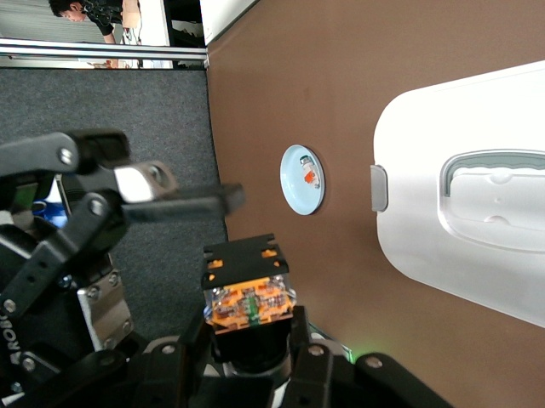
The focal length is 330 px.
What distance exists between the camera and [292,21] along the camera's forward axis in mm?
800

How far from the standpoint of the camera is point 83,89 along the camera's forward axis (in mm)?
1189

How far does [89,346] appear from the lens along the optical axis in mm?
149

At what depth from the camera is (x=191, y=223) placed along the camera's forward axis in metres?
1.451

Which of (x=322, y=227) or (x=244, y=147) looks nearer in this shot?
(x=322, y=227)

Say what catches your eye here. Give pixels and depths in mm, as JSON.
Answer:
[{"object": "orange switch", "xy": [310, 178], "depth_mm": 824}]

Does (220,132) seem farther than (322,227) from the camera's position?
Yes

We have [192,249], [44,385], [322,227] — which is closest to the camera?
[44,385]

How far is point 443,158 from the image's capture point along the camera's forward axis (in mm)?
359

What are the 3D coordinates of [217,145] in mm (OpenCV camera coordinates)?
(-242, -254, 1394)

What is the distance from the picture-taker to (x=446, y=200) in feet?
1.197

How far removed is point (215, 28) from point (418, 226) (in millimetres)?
1118

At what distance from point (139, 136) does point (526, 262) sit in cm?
130.3

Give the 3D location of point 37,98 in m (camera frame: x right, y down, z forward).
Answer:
(-0.821, -0.372, 1.127)

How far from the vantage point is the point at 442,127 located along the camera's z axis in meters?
0.354

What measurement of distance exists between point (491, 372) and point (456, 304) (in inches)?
4.31

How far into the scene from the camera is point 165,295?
144.1cm

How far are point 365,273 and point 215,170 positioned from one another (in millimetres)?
922
